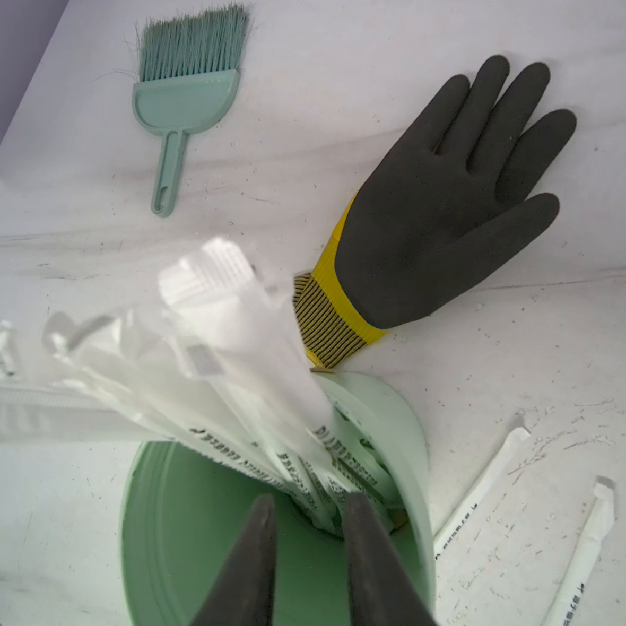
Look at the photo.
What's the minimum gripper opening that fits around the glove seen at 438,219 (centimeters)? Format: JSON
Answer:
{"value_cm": 10.6}
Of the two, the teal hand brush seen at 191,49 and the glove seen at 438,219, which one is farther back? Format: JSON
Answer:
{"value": "teal hand brush"}
